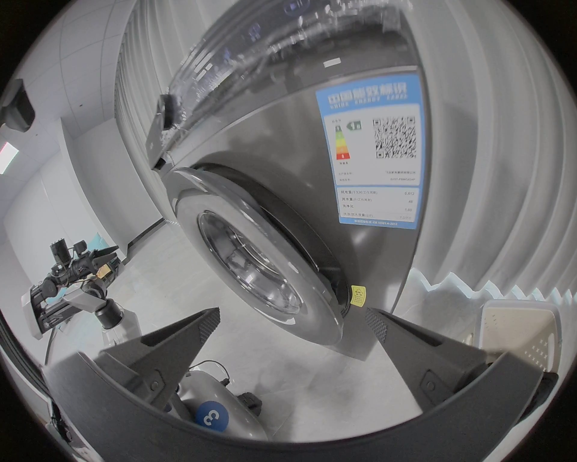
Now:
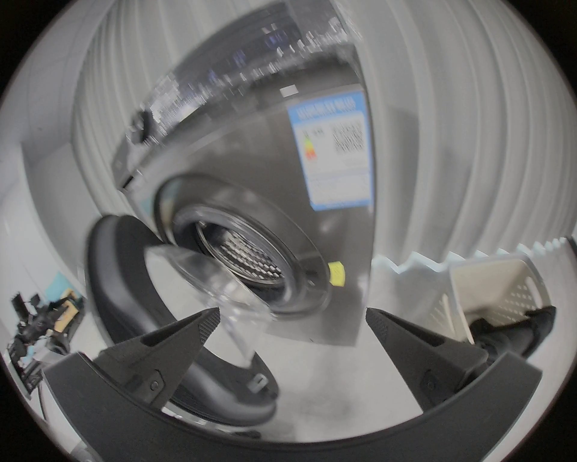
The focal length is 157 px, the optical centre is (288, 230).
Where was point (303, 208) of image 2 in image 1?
[327, 219]
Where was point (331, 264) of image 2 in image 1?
[353, 286]
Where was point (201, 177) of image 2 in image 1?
[223, 169]
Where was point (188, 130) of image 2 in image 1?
[209, 118]
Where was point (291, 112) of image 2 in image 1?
[321, 99]
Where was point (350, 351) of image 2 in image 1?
[357, 363]
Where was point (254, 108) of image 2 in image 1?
[278, 92]
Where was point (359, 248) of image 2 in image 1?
[388, 274]
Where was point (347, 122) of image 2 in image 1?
[395, 116]
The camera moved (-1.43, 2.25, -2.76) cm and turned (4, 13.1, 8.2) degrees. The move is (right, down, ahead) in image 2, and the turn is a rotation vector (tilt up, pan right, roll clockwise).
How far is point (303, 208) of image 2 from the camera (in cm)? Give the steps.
Match in image 1: (327, 219)
Lens distortion: small
Corrected for the turn = (327, 219) rotated by (-4, -13.1, -8.2) degrees = (289, 227)
Parallax in y = 227 - 208 = 19 px
Pixels from centre = 227 - 230 = -3 px
Depth = (focal length * move down - pixels from centre * move ahead) / parallax = (157 * 2.25 - (-3) * (-2.76)) / 19 = (353.25 - 8.28) / 19 = 344.97 / 19 = 18.2 cm
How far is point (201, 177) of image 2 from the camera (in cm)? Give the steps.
Match in image 1: (223, 169)
Lens distortion: too large to triangulate
Depth: about 19.9 cm
